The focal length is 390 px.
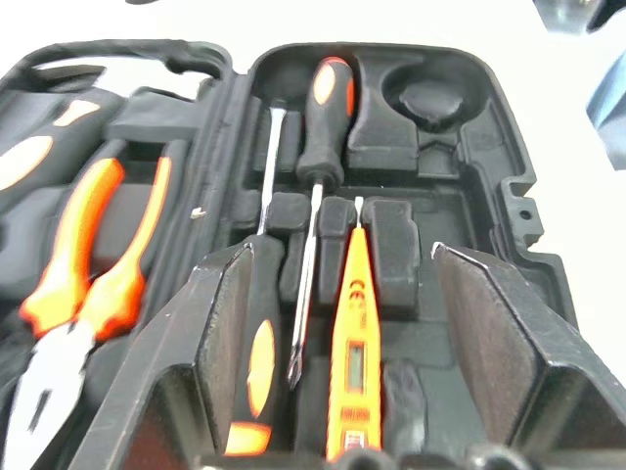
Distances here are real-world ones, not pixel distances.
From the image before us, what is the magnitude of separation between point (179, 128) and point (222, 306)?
15.2cm

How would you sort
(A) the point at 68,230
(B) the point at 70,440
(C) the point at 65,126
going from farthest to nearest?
(C) the point at 65,126 → (A) the point at 68,230 → (B) the point at 70,440

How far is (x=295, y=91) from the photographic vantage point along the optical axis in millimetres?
231

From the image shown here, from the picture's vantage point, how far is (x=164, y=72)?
0.776 ft

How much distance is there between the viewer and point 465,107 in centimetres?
21.9

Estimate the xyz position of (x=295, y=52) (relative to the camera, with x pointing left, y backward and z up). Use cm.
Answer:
(1.0, -23.6, 11.4)

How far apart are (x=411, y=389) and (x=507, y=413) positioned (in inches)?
2.57

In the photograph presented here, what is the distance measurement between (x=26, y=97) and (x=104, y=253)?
0.131m

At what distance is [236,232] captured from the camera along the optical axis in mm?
171

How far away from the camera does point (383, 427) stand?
12.6cm

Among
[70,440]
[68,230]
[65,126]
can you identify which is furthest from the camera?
[65,126]

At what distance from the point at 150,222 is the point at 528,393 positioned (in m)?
0.153

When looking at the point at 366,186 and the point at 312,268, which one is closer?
the point at 312,268

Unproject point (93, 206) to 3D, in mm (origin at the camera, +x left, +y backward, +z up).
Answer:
(102, -179, 15)

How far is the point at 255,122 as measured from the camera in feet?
0.689

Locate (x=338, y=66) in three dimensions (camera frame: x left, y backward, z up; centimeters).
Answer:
(-1.6, -22.8, 10.2)

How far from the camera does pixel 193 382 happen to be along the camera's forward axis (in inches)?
2.42

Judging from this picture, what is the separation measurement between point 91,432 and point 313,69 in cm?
22.3

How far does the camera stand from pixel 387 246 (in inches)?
6.41

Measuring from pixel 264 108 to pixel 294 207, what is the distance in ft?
0.255

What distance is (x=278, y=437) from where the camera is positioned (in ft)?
0.423

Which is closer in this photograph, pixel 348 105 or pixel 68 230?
pixel 68 230

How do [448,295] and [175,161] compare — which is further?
[175,161]
